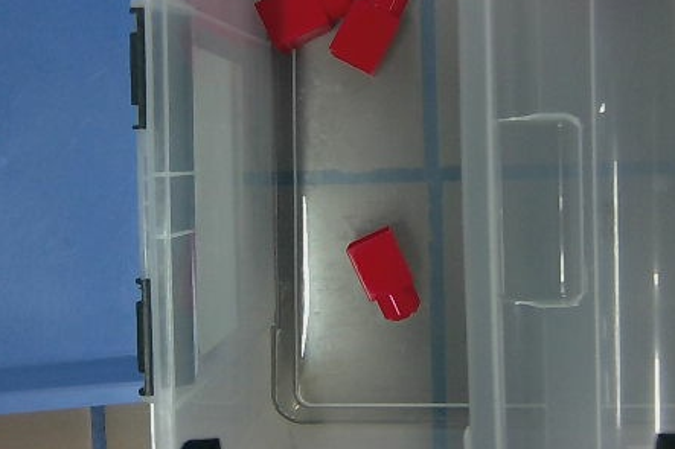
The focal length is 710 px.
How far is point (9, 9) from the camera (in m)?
0.471
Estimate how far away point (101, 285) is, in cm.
48.4
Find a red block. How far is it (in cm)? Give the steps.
Location: (377, 256)
Endpoints: (367, 236), (404, 317)
Size in pixels = √((404 - 367)² + (317 - 236)²) = 89 px
Real size ≈ 5.6 cm
Depth = focal length × real size / size in pixels = 710 × 5.6 / 89 = 44.7 cm
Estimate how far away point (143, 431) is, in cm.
49.1
